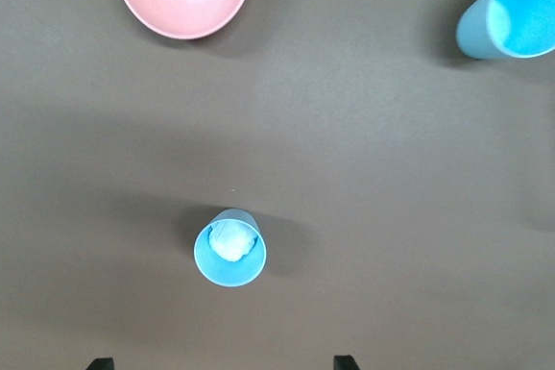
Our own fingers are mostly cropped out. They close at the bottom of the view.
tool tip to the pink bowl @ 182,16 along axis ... 254 millimeters
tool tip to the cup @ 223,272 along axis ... 269 millimeters
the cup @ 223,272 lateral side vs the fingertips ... left
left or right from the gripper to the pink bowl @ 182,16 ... left
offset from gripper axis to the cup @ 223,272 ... 18 millimeters to the left, then 26 millimeters down
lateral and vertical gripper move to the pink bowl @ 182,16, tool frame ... 57 millimeters to the left, then 251 millimeters up
